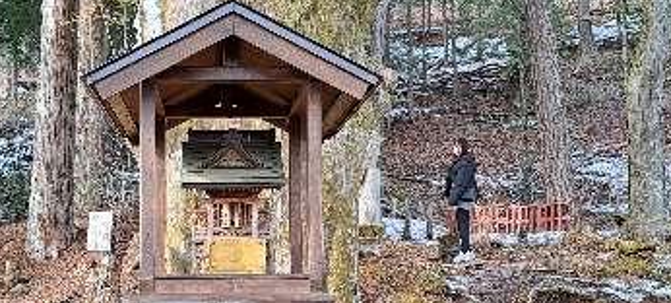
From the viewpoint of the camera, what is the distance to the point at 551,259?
1293cm

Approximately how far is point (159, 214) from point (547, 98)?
13521 mm

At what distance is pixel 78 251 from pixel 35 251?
565mm

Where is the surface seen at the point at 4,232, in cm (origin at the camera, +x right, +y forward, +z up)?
(-495, 1562, -120)

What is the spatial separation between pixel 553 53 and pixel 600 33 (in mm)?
22984

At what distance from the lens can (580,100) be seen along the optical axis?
31.7 m

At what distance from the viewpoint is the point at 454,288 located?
10.8 metres

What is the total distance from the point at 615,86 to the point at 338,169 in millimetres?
27775

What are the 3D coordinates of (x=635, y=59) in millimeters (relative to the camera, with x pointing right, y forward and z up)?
(3927, 14606, 1208)

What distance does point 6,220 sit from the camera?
18.7 metres

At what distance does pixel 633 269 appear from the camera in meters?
11.5

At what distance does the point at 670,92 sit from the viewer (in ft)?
102

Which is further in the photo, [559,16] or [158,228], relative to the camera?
[559,16]

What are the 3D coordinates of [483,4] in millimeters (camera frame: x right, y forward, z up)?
(3991, 29688, 3965)

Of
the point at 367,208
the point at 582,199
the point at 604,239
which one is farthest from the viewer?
the point at 582,199

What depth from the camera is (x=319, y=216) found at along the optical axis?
12.9 feet

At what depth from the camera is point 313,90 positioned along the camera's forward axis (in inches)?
155

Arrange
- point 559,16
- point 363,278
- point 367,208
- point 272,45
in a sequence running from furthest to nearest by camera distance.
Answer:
point 559,16
point 367,208
point 363,278
point 272,45

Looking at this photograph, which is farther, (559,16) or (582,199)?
(559,16)

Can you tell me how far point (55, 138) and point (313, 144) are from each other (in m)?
10.9

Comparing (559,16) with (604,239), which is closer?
(604,239)

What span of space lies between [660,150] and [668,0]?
1.97 meters

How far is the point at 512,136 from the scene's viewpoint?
29200 millimetres
